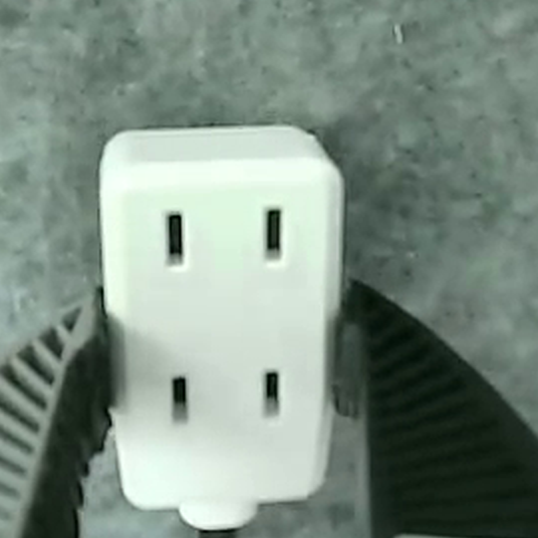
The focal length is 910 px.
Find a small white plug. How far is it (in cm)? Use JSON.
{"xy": [222, 220], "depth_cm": 10.3}
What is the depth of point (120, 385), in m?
0.109
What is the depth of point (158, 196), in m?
0.102
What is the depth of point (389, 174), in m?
0.119
